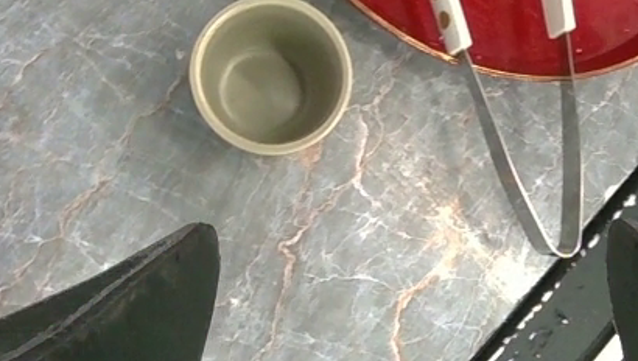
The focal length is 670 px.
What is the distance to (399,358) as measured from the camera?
13.47 inches

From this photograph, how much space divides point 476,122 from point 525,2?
72mm

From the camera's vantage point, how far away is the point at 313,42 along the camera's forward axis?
30.0 cm

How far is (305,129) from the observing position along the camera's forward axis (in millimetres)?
300

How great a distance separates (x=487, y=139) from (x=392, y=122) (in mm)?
52

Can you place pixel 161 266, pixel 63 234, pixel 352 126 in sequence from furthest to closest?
pixel 352 126
pixel 63 234
pixel 161 266

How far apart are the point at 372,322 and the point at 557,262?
0.364ft

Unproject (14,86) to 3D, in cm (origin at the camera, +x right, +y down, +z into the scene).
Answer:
(-13.3, -4.2, 31.9)

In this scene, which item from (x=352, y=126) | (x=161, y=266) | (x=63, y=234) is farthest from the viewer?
(x=352, y=126)

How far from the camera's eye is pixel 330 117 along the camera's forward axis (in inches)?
11.26

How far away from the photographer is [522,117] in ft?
1.168

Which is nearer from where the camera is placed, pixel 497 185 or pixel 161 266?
pixel 161 266

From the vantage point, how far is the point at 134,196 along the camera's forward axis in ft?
1.068

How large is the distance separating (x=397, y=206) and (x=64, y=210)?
0.155m

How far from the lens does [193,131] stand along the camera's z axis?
0.330 metres

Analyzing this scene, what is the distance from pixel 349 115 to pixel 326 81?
4.1 cm

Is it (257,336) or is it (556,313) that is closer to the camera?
(257,336)

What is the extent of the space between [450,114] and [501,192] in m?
0.050

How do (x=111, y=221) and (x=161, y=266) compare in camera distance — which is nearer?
(x=161, y=266)

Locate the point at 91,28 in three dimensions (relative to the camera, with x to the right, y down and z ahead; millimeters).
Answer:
(-103, -70, 324)

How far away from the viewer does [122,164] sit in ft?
1.066

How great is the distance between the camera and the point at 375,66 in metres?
0.344

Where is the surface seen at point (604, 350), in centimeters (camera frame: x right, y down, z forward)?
(15.9, 9.5, 35.9)
